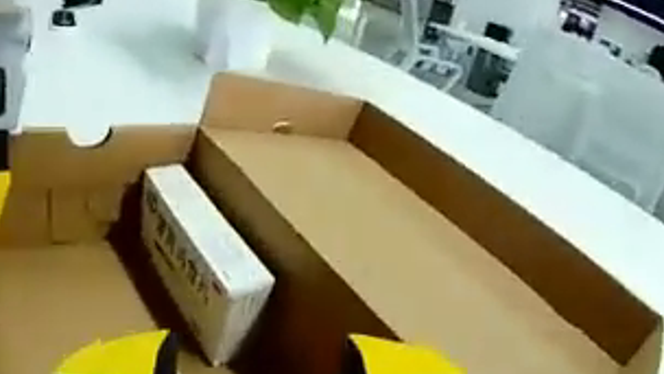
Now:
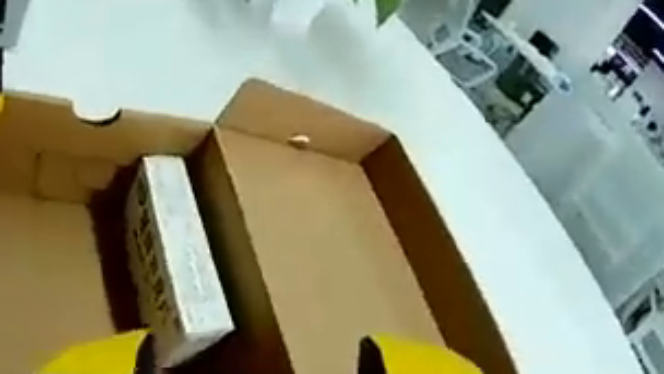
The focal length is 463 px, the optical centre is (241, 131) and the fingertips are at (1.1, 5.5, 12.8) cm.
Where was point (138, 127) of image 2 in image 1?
[132, 142]
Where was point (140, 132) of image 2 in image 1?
[136, 146]
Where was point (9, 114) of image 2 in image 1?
[17, 172]
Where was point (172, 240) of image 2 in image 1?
[191, 223]
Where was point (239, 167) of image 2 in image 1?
[234, 150]
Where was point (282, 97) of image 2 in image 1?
[252, 85]
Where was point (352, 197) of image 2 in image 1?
[355, 164]
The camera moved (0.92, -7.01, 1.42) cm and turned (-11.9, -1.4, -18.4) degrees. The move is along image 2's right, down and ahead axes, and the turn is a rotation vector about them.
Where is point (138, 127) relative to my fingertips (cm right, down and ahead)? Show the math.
In image 1: (132, 142)
Lens distortion: small
With the camera's turn undone = (132, 142) rotated by (11.9, 1.4, 18.4) degrees = (159, 13)
Shift in y = 13 − 127 = -114 px
Pixels from centre = 13 − 131 = -118 px
Depth = (focal length × move down − pixels from centre × move ahead) / shift = (463 × (-7.01) − (-118) × 1.42) / (-114) = (-3245.63 − (-167.56)) / (-114) = -3078.07 / (-114) = 27.0 cm
Right of the camera = (x − centre x) × depth / focal length = (138 − 241) × 27.0 / 463 = -6.0 cm
Down from the camera = (y − centre y) × depth / focal length = (127 − 131) × 27.0 / 463 = -0.2 cm
From the fingertips = (right, down, depth) − fingertips = (-6.0, -0.2, 27.0) − (1.1, 5.5, 12.8) = (-7.1, -5.7, 14.2) cm
If I closed now, would that point be between the fingertips? no
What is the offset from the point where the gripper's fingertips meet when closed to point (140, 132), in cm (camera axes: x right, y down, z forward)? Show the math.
In image 1: (136, 146)
Lens distortion: small
With the camera's turn undone = (136, 146) rotated by (11.9, 1.4, 18.4) degrees = (162, 18)
Shift in y = 18 − 132 = -114 px
Pixels from centre = 18 − 131 = -113 px
Depth = (focal length × move down − pixels from centre × move ahead) / shift = (463 × (-7.01) − (-113) × 1.42) / (-114) = (-3245.63 − (-160.46)) / (-114) = -3085.17 / (-114) = 27.1 cm
Right of the camera = (x − centre x) × depth / focal length = (140 − 241) × 27.1 / 463 = -5.9 cm
Down from the camera = (y − centre y) × depth / focal length = (132 − 131) × 27.1 / 463 = 0.1 cm
From the fingertips = (right, down, depth) − fingertips = (-5.9, 0.1, 27.1) − (1.1, 5.5, 12.8) = (-7.0, -5.4, 14.3) cm
If I closed now, would that point be between the fingertips? no
